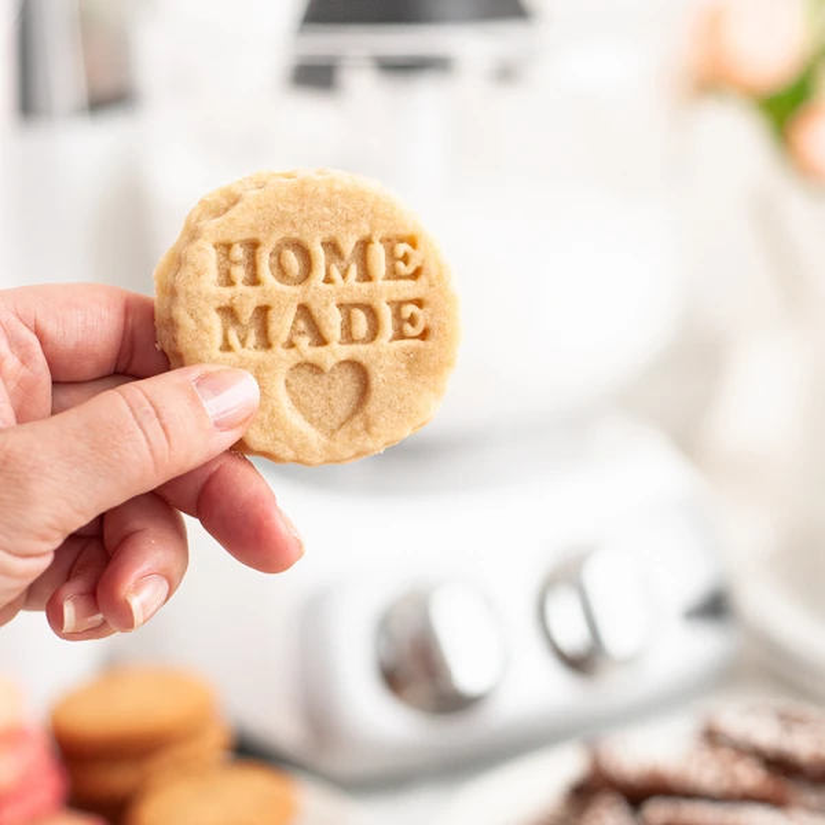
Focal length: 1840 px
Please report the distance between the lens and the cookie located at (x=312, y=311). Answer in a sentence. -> The camera is separated from the cookie located at (x=312, y=311) by 37.8 centimetres.
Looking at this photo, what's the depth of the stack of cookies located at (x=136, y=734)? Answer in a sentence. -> Measured from the camera, the stack of cookies located at (x=136, y=734) is 60.9 centimetres away.
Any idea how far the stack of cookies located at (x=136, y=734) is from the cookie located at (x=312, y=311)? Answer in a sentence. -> As the crow flies, the stack of cookies located at (x=136, y=734) to the cookie located at (x=312, y=311) is 27.3 centimetres.
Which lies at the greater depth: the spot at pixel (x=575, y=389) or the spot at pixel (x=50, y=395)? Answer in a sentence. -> Of the spot at pixel (x=575, y=389) and the spot at pixel (x=50, y=395), the more remote from the camera is the spot at pixel (x=575, y=389).
